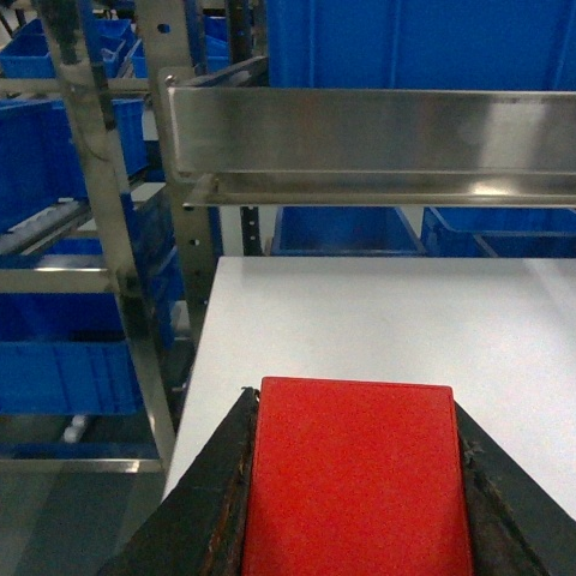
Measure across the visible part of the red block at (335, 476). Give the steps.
Real span ≈ 3.4 cm
Edges: (252, 476), (461, 476)
Span in the image = 461 − 252 = 209 px
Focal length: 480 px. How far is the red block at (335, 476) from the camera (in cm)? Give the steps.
Distance from the camera = focal length × real span ÷ span in the image = 480 × 3.4 ÷ 209 = 7.8 cm
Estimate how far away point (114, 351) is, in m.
0.882
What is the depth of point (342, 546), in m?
0.072
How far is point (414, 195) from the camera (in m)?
0.466
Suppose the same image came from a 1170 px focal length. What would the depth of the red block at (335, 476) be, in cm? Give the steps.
Distance from the camera = focal length × real span ÷ span in the image = 1170 × 3.4 ÷ 209 = 19.0 cm
